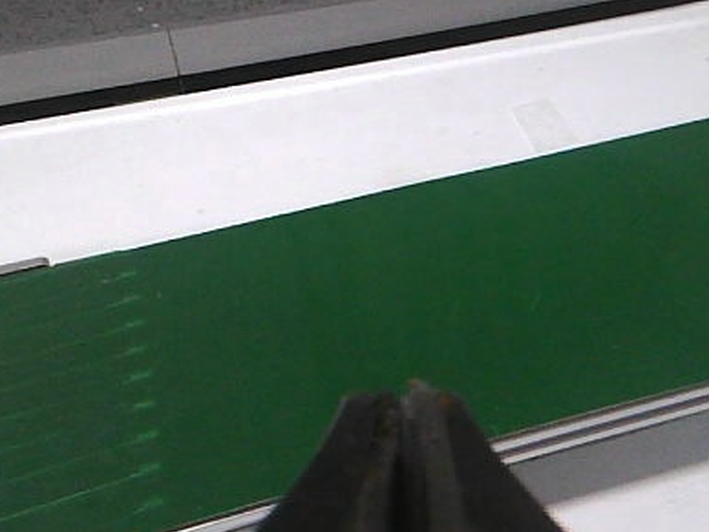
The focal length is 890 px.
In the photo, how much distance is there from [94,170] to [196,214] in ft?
0.261

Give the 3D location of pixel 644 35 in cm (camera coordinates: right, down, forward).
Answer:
(20.9, -16.6, 63.7)

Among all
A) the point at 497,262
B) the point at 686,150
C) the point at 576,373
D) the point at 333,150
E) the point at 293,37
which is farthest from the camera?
the point at 293,37

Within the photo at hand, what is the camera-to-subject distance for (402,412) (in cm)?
11.5

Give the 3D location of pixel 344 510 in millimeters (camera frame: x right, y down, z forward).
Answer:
(-1, 23, 85)

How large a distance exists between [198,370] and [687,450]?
229 millimetres

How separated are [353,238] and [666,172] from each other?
161mm

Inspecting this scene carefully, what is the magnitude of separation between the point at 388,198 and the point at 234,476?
0.525 ft

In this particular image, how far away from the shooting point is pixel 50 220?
0.542 metres

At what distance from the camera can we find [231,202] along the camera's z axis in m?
0.545

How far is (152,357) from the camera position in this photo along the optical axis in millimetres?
389

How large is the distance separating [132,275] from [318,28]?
261 millimetres

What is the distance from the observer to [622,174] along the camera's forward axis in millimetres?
443

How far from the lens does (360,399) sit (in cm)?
12.0

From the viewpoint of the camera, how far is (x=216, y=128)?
0.590 metres

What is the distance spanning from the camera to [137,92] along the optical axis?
2.022ft

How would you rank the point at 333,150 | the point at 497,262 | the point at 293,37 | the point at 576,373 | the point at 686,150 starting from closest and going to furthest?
the point at 576,373 → the point at 497,262 → the point at 686,150 → the point at 333,150 → the point at 293,37

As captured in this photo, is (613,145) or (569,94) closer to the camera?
(613,145)

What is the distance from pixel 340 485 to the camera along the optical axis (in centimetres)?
9.0

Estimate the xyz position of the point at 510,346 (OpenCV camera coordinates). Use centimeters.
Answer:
(6.7, 3.4, 37.9)

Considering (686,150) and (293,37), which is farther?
(293,37)

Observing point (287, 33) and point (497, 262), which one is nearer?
point (497, 262)

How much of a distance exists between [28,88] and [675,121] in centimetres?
42.3
